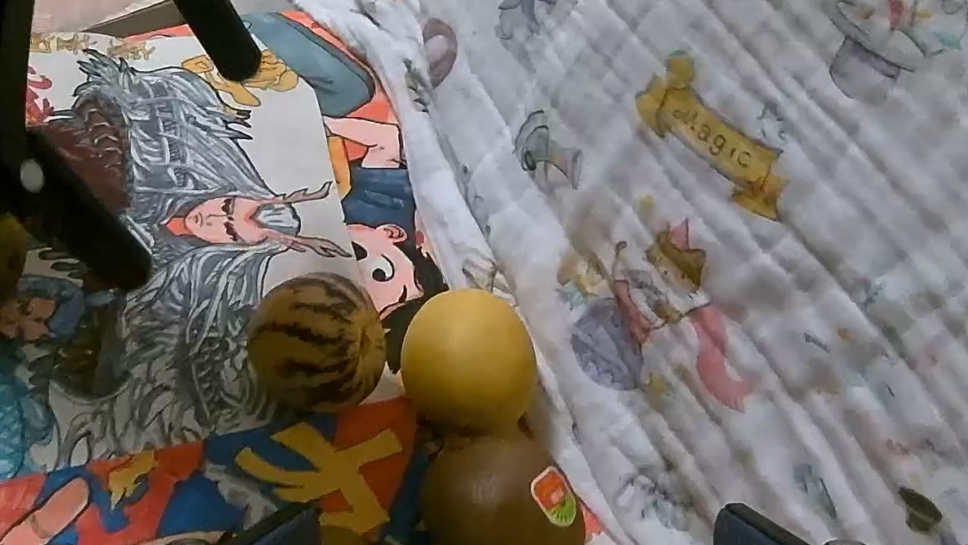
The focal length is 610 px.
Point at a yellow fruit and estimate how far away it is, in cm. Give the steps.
Pixel: (468, 358)
Edge pixels: (469, 289), (469, 433)
Size in pixels = 433 − 289 = 144 px
Real size ≈ 5.9 cm
Depth = focal length × real size ÷ size in pixels = 610 × 5.9 ÷ 144 = 25.0 cm
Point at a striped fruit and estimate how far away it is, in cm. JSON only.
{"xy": [316, 342], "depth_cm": 19.7}
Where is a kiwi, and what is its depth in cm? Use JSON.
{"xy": [503, 515], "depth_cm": 20.8}
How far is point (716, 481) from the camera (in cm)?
23.4
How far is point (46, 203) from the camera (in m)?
0.11
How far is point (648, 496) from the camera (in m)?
0.26
